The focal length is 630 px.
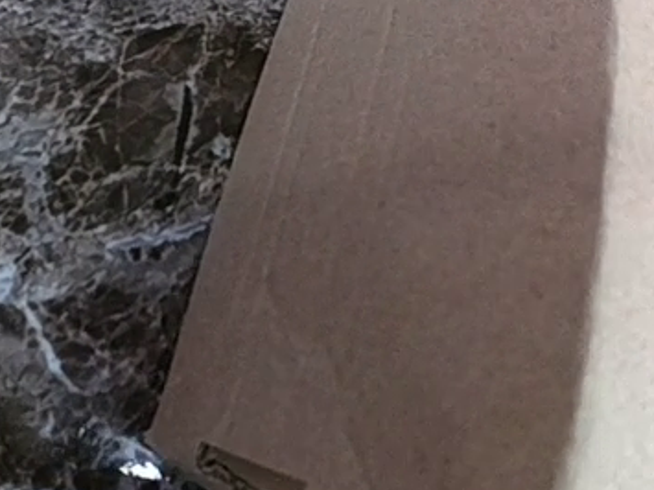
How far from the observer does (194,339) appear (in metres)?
0.114

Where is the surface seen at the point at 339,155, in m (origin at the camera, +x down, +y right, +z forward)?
(-0.014, 0.002, 0.102)

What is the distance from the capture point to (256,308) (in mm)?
103

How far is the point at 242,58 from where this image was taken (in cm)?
13.3

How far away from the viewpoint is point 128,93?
0.118 meters

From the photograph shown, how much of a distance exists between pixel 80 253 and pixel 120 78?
0.117ft

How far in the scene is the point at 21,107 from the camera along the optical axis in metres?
0.105

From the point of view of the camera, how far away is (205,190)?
12.5 cm

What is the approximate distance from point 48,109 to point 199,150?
0.103 ft

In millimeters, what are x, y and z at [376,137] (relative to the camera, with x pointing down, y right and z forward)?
(-17, 8, 97)

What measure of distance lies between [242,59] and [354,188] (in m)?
0.054

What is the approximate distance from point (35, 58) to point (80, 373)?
0.197ft

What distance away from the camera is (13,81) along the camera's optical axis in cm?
10.5

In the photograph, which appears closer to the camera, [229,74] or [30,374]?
[30,374]

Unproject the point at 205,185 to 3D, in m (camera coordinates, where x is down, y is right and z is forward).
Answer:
(-0.012, -0.024, 0.126)

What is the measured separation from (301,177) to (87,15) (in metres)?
0.055

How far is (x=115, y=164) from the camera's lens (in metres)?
0.115

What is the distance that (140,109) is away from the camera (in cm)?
11.9

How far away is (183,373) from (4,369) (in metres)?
0.033
